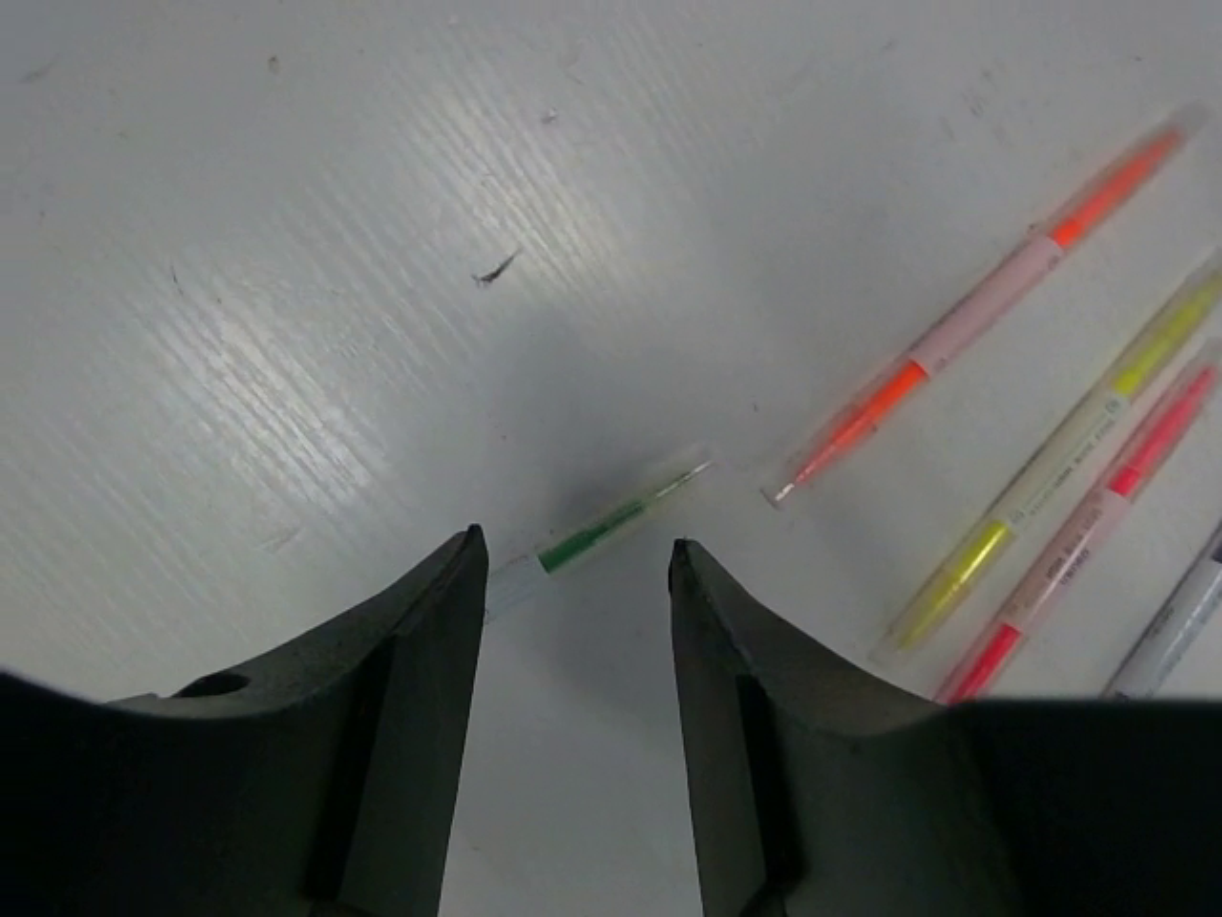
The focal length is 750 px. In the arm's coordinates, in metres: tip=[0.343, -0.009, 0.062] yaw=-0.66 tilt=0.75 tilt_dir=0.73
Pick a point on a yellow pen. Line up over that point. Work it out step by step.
Yellow pen: at (1096, 415)
Going straight down, the gripper lands at: (554, 499)
Gap right in the image: about 0.157 m
Gap up in the image: about 0.023 m
Image right, in the arm's axes = (cos(yaw), sin(yaw)) = (cos(-0.66), sin(-0.66)) = (0.790, -0.613)
Image up, in the arm's axes = (-sin(yaw), cos(yaw)) = (0.613, 0.790)
Move = gap right * image right + gap up * image up = 0.157 * (0.790, -0.613) + 0.023 * (0.613, 0.790) = (0.138, -0.078) m
New position = tip + move = (0.343, -0.009) + (0.138, -0.078) = (0.481, -0.087) m
Distance to move = sqrt(0.138^2 + (-0.078)^2) = 0.159 m
Lined up before the move (within 0.02 m)? 0.159 >= 0.02, so no
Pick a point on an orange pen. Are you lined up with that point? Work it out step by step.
Orange pen: at (1041, 253)
Going straight down, the gripper lands at: (554, 499)
Gap right in the image: about 0.134 m
Gap up in the image: about 0.069 m
Image right, in the arm's axes = (cos(yaw), sin(yaw)) = (cos(-0.66), sin(-0.66)) = (0.790, -0.613)
Image up, in the arm's axes = (-sin(yaw), cos(yaw)) = (0.613, 0.790)
Move = gap right * image right + gap up * image up = 0.134 * (0.790, -0.613) + 0.069 * (0.613, 0.790) = (0.148, -0.028) m
New position = tip + move = (0.343, -0.009) + (0.148, -0.028) = (0.491, -0.037) m
Distance to move = sqrt(0.148^2 + (-0.028)^2) = 0.151 m
Lined up (within 0.02 m)? 0.151 >= 0.02, so no
